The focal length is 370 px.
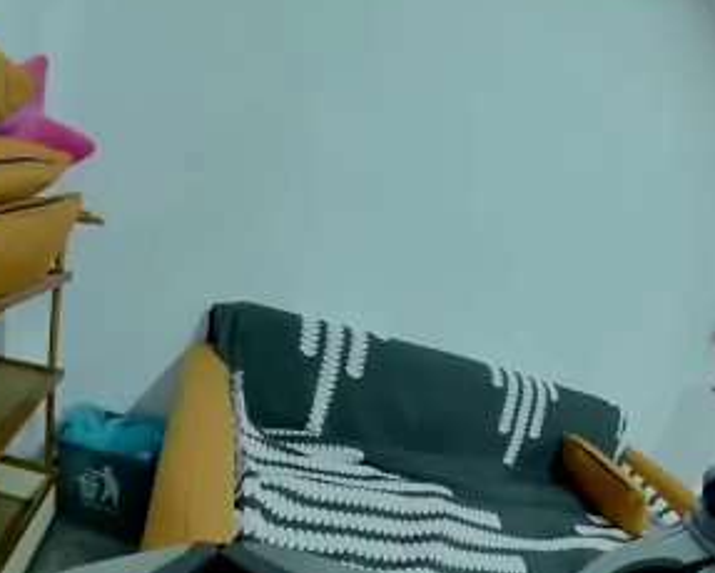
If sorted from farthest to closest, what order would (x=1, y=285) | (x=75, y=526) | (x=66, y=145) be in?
(x=75, y=526)
(x=66, y=145)
(x=1, y=285)

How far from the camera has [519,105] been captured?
1108 millimetres

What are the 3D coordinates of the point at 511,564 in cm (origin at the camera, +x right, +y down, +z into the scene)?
(35.5, 52.2, 66.1)

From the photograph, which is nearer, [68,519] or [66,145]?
[66,145]

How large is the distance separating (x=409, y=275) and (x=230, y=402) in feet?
1.944

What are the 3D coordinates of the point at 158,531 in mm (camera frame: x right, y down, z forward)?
(-180, 241, 279)

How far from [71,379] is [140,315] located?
0.882 ft

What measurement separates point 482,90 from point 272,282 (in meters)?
0.777

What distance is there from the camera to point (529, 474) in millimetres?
1138

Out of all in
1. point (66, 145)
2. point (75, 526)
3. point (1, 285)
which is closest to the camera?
point (1, 285)

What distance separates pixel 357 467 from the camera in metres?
0.826

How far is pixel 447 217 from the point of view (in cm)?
105.8

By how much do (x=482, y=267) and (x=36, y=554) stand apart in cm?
135.6

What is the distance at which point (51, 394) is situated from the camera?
0.593 m

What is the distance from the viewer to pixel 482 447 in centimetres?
109.0

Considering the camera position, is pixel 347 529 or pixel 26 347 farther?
pixel 26 347

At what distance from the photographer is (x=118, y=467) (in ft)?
2.132

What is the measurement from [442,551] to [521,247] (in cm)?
84.8

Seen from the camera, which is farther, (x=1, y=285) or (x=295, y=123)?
(x=295, y=123)

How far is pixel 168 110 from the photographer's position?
77.9 cm

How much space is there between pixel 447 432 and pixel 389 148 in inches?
29.65

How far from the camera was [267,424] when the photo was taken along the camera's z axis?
83.9 cm

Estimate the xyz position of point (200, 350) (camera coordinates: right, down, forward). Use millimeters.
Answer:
(-345, 138, 785)
